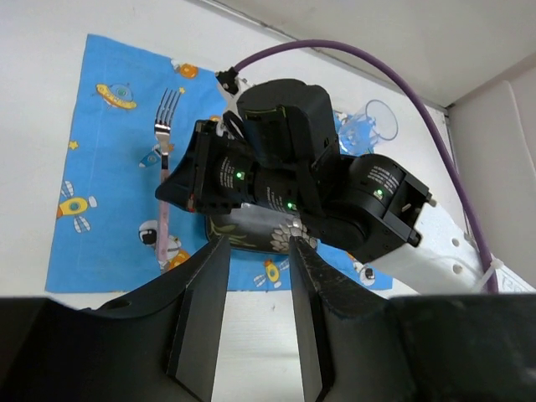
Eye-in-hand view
Prompt: How much more must the gripper move forward for its fingers to be level with the cloth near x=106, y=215 in cm? A rough figure will do. Reply in plain English.
Response: 17 centimetres or so.

Prompt: Side offset from my fingertips to the cloth in cm? A rough figure will do. Reply in plain English.
Response: Looks like 20 centimetres to the left.

